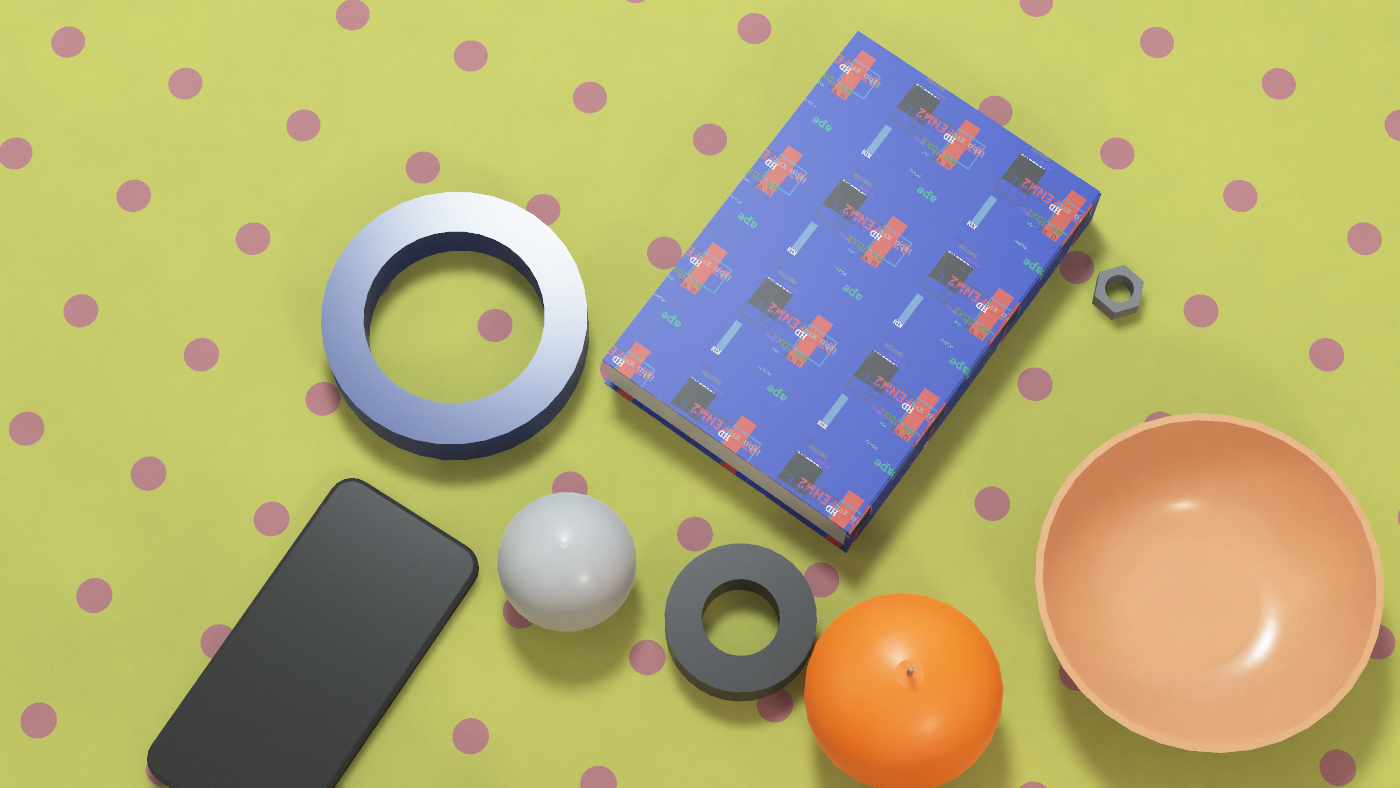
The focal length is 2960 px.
A straight line from the phone @ 318,649 to the ball @ 566,562 would be 0.12 metres long.
A straight line from the nut @ 1121,278 to pixel 25,204 would be 0.47 metres long.
A straight line from pixel 1209,705 to pixel 372,111 would be 0.44 metres long.
A straight line from pixel 258,199 to pixel 954,12 would be 0.32 metres long.
A straight line from pixel 260,143 to pixel 708,403 would be 0.24 metres long.
Pixel 1209,705 is at a depth of 1.21 metres.
The camera sees the ball @ 566,562 at a depth of 1.18 metres.
The nut @ 1121,278 appears at a camera distance of 1.27 metres.
